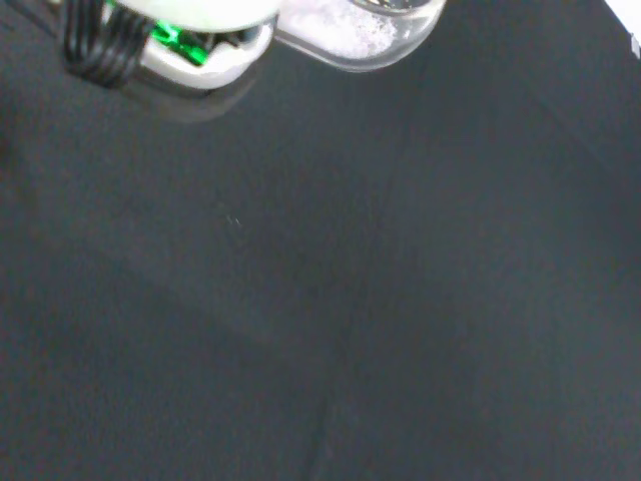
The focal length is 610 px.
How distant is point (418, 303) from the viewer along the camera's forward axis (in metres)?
0.445

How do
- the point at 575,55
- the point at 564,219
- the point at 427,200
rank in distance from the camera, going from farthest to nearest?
the point at 575,55 > the point at 564,219 > the point at 427,200

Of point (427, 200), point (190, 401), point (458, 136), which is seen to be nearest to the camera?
point (190, 401)

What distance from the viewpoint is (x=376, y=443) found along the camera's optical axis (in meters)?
0.381

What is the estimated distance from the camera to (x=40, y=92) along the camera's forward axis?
312 millimetres

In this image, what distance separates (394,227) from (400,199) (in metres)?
0.027

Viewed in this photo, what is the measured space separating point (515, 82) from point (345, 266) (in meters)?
0.349

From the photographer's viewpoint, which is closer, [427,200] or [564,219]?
[427,200]

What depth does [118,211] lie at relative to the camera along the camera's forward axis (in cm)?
31.9

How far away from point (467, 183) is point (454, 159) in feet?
0.078

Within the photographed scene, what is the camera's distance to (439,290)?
46.5 centimetres

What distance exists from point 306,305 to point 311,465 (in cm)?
9.3

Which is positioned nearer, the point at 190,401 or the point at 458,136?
the point at 190,401

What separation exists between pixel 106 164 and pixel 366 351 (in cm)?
19.6

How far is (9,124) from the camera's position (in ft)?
0.975

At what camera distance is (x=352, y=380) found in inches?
15.13

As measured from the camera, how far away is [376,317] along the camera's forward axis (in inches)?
16.30

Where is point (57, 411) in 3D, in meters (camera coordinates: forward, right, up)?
(0.273, -0.117, -0.075)

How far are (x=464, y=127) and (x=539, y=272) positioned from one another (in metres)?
0.149

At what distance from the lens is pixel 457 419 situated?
43.4 centimetres

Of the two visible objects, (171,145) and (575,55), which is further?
(575,55)

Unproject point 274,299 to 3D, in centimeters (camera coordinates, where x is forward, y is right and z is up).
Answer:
(36.5, -2.9, -3.5)

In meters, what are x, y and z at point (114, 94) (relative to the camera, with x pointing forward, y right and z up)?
(0.338, -0.114, 0.081)
